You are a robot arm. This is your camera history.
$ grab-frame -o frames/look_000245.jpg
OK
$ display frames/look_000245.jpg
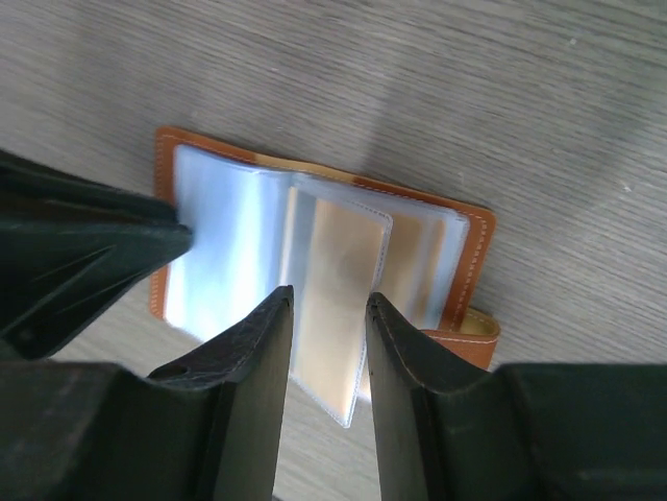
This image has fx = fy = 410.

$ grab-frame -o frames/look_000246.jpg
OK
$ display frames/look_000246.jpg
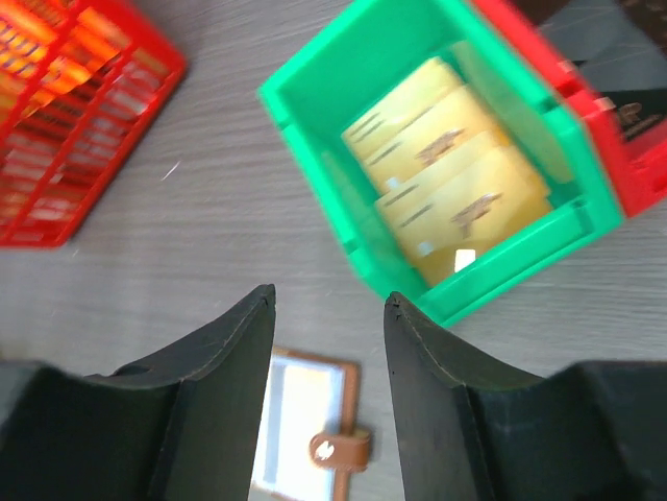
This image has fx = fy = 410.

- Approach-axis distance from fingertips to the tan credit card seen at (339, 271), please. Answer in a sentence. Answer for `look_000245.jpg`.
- Depth-wise, along the approach, the tan credit card seen at (339, 271) lies in front of the fingers by 0.5 inches.
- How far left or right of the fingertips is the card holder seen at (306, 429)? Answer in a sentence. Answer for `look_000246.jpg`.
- Compared with the fingertips, the card holder seen at (306, 429) sits off to the side by 0.7 inches left.
